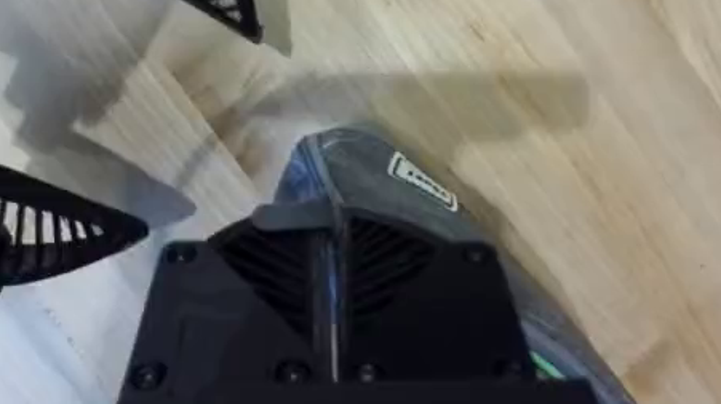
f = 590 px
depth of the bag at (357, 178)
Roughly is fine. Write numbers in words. Two hundred thirty-two millimetres.
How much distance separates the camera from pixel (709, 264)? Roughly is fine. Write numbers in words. Three hundred thirty-six millimetres.
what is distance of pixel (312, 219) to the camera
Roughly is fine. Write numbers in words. One hundred eighty-two millimetres.
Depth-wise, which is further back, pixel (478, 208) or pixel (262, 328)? Pixel (478, 208).
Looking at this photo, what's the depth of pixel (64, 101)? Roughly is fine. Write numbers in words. Three hundred ten millimetres.
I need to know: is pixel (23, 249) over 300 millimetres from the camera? No.
